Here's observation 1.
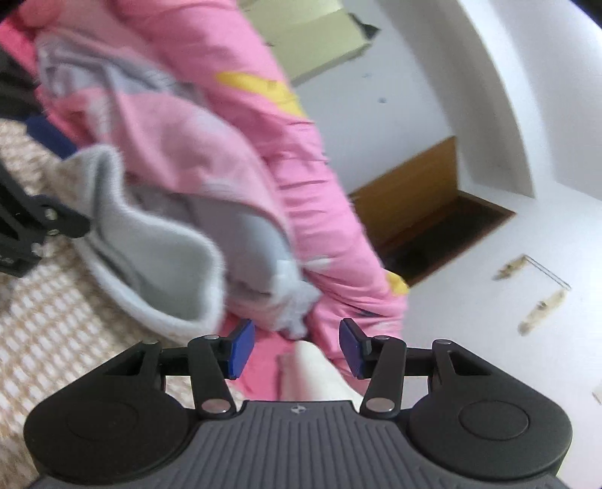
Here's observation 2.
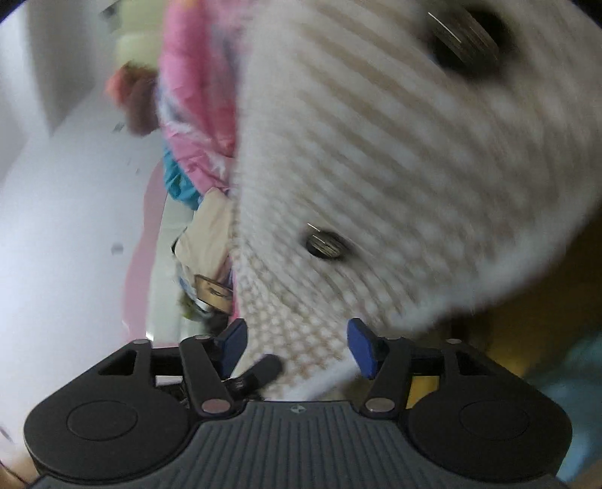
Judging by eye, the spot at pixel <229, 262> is 2.3 feet from the camera.
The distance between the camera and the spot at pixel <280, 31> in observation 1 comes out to 4.9 feet.
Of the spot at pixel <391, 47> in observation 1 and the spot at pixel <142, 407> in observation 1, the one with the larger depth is the spot at pixel <391, 47> in observation 1.
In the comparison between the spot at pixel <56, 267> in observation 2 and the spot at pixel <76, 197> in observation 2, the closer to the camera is the spot at pixel <56, 267> in observation 2.
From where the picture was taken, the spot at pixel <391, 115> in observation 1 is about 7.1 feet away.
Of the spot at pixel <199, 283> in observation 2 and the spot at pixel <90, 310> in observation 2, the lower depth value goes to the spot at pixel <199, 283> in observation 2.
